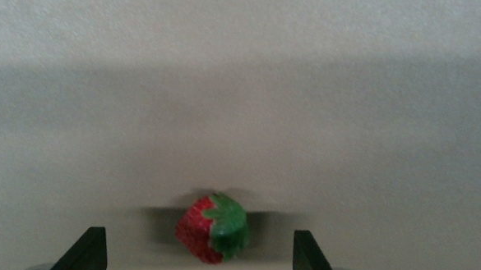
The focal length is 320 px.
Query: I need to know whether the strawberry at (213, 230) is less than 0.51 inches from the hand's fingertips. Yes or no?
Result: No
